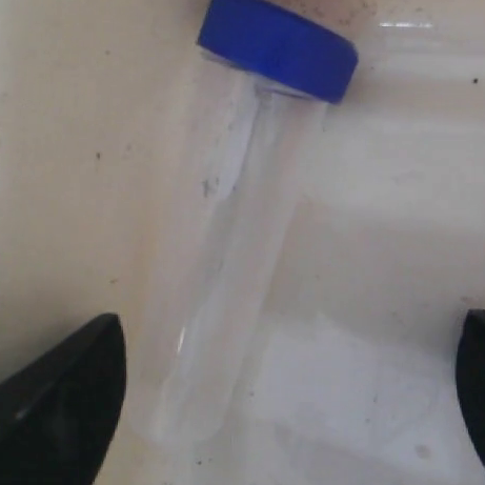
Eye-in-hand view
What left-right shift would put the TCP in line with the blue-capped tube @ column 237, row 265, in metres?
left by 0.015 metres
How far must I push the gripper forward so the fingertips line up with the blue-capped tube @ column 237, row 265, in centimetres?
2.5 centimetres
